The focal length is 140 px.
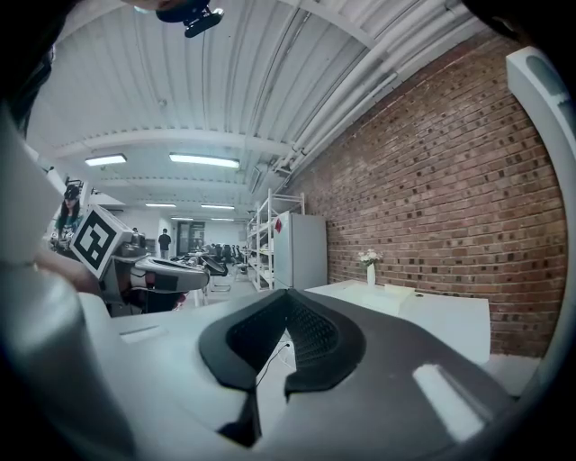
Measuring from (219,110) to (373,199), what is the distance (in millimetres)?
2233

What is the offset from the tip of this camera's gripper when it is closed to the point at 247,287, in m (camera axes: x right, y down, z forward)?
(-0.995, 1.464, 3.036)

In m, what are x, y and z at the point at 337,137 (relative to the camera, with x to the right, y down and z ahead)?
(0.667, -1.223, 1.617)

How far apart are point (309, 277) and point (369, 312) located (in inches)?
62.18

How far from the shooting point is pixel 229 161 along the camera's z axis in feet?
6.766

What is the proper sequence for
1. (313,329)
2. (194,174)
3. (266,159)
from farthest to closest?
(194,174)
(266,159)
(313,329)

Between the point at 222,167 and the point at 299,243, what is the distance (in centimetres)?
262.1

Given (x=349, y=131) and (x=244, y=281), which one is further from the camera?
(x=244, y=281)

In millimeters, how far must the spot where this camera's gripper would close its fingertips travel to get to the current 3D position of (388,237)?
1269

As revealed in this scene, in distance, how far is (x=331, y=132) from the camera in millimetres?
1458

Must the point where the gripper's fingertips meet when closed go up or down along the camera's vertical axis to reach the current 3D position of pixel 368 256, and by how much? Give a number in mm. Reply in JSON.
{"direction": "down", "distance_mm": 208}

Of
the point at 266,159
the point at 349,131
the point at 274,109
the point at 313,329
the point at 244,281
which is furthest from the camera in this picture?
the point at 244,281

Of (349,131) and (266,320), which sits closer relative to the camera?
(266,320)

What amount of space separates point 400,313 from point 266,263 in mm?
2090

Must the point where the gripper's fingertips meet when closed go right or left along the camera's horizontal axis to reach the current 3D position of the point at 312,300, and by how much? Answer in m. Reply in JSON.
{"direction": "right", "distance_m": 0.023}

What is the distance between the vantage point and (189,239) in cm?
411.8

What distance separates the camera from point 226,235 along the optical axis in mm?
4542

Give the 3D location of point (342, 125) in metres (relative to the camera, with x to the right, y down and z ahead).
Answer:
(0.653, -1.220, 1.364)

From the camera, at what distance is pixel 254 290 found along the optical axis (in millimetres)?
2960

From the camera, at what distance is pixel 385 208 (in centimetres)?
105.9

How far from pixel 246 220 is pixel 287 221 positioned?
11.372 feet

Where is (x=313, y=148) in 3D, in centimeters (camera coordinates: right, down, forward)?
(36.1, -112.1, 177.6)

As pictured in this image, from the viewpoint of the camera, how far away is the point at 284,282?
1.525 m

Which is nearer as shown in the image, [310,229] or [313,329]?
[313,329]

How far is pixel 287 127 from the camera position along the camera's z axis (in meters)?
1.855

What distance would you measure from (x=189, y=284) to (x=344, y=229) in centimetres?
158.2

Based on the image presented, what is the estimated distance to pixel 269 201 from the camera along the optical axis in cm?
203.3
